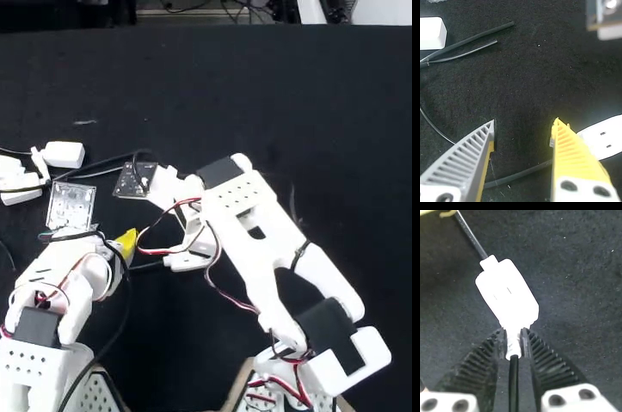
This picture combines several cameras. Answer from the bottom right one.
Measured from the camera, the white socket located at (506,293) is one hundred thirty-seven millimetres away.
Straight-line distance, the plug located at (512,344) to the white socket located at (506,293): thirty-seven millimetres.
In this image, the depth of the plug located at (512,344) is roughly one hundred twenty-three millimetres.
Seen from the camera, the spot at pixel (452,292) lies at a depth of one hundred fifty-six millimetres.
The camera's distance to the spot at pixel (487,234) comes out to one hundred thirty-six millimetres.
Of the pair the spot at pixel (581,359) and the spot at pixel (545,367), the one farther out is the spot at pixel (581,359).
